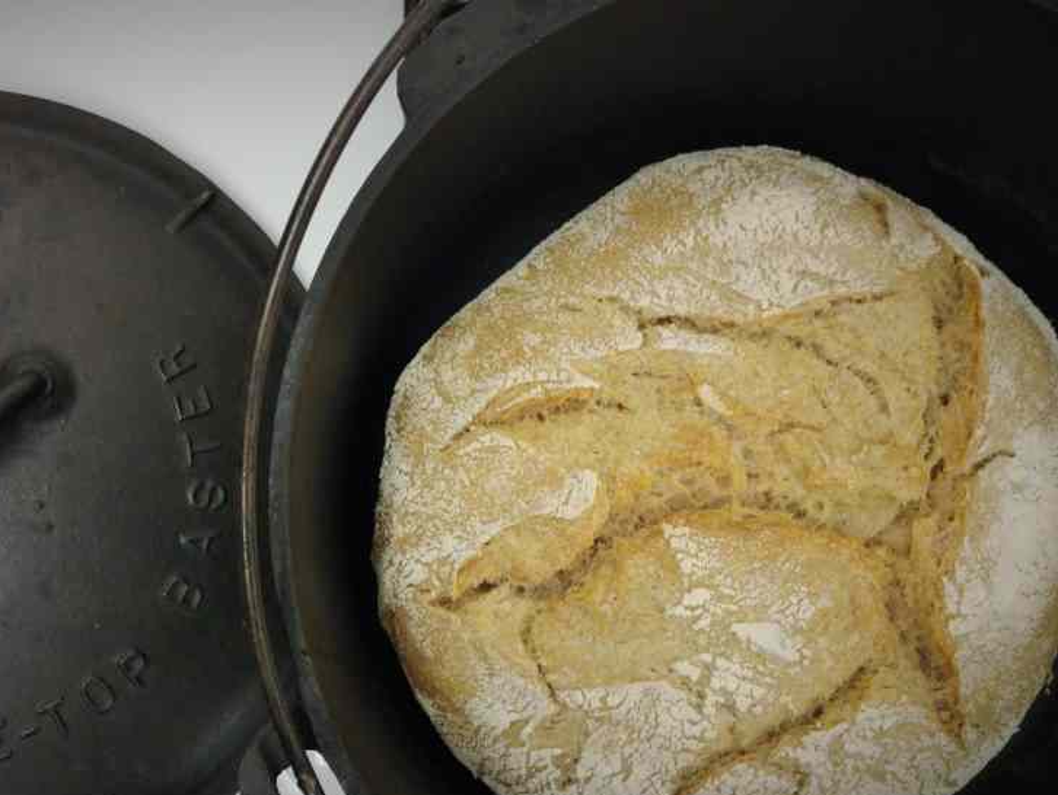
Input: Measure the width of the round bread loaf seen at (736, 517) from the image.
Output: About 23.1cm
